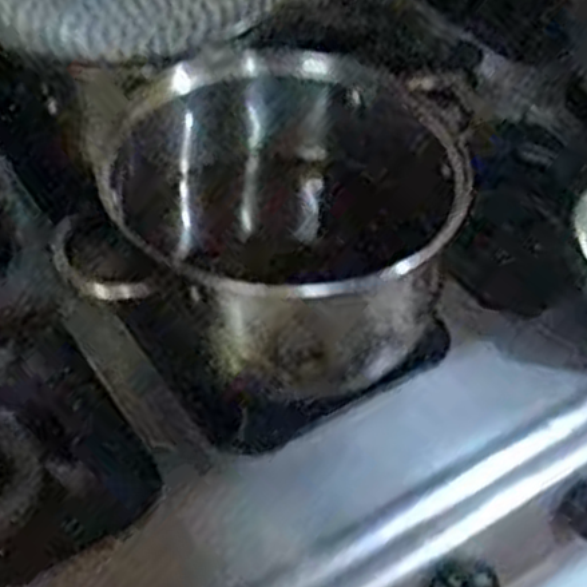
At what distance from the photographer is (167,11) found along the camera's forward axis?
782mm

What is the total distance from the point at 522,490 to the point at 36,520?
29.0cm

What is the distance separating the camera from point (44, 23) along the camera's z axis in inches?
30.03

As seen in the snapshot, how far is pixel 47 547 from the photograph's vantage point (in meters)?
0.59

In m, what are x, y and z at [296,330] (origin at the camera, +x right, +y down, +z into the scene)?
(0.001, 0.019, 0.552)

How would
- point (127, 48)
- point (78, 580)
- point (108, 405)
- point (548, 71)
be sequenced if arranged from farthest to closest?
point (548, 71), point (127, 48), point (108, 405), point (78, 580)

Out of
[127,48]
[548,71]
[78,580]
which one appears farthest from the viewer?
[548,71]

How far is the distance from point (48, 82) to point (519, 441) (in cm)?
38.6

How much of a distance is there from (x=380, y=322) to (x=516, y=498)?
0.16m

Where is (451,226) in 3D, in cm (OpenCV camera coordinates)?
(9.3, -4.0, 62.3)

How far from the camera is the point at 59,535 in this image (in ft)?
1.96

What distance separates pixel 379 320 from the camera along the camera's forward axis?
1.879ft

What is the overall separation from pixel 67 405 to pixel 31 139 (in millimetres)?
192

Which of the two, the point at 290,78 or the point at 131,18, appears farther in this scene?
the point at 131,18

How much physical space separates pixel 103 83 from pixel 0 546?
29.4 centimetres

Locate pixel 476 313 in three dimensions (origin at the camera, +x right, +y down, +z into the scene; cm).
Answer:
(12.2, 1.3, 70.9)

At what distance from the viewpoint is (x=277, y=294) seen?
533 millimetres

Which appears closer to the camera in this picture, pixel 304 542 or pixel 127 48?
pixel 304 542

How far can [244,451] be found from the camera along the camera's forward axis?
0.64m

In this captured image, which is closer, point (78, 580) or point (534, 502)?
point (78, 580)

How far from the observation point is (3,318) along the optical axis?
26.83 inches

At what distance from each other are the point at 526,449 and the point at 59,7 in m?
0.46

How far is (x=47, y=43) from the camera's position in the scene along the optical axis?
75.9 centimetres
